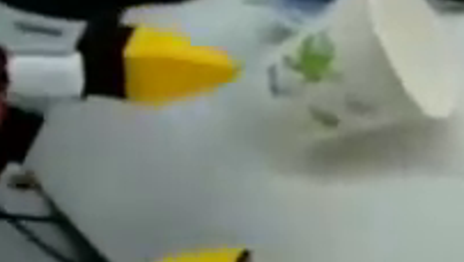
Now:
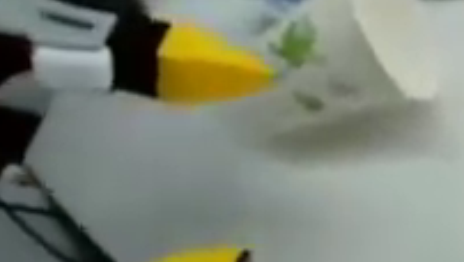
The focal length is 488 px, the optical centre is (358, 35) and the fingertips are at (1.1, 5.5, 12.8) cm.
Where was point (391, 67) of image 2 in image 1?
[410, 84]
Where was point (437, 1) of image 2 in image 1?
[455, 15]
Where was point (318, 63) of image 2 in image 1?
[335, 79]
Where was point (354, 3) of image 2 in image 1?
[373, 17]
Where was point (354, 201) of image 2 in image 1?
[364, 212]
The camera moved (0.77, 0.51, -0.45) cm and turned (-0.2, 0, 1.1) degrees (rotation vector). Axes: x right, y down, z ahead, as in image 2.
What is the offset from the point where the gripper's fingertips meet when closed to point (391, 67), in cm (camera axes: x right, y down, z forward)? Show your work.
In image 1: (410, 84)
Lens distortion: small
Corrected for the turn = (410, 84) rotated by (0.2, 0, -1.1) degrees = (411, 81)
Disparity in x = 411 - 391 = 20 px
Pixels from centre = 411 - 358 = 53 px
Depth = (focal length * move right - pixels from centre * move ahead) / disparity = (488 * 0.77 - 53 * (-0.45)) / 20 = (375.76 - (-23.85)) / 20 = 399.61 / 20 = 20.0 cm
Right of the camera = (x - centre x) * depth / focal length = (391 - 358) * 20.0 / 488 = 1.4 cm
Down from the camera = (y - centre y) * depth / focal length = (67 - 35) * 20.0 / 488 = 1.3 cm
Offset = (right, down, depth) - fingertips = (1.4, 1.3, 20.0) - (1.1, 5.5, 12.8) = (0.3, -4.2, 7.2) cm
Would closing now pinch that exact spot? no
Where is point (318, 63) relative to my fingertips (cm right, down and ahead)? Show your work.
In image 1: (335, 79)
Lens distortion: small
Corrected for the turn = (335, 79) rotated by (0.2, 0, -1.1) degrees = (336, 78)
Disparity in x = 336 - 318 = 18 px
Pixels from centre = 336 - 358 = -22 px
Depth = (focal length * move right - pixels from centre * move ahead) / disparity = (488 * 0.77 - (-22) * (-0.45)) / 18 = (375.76 - 9.9) / 18 = 365.86 / 18 = 20.3 cm
Right of the camera = (x - centre x) * depth / focal length = (318 - 358) * 20.3 / 488 = -1.7 cm
Down from the camera = (y - centre y) * depth / focal length = (63 - 35) * 20.3 / 488 = 1.2 cm
Offset = (right, down, depth) - fingertips = (-1.7, 1.2, 20.3) - (1.1, 5.5, 12.8) = (-2.8, -4.3, 7.5) cm
Would closing now pinch that exact spot? no
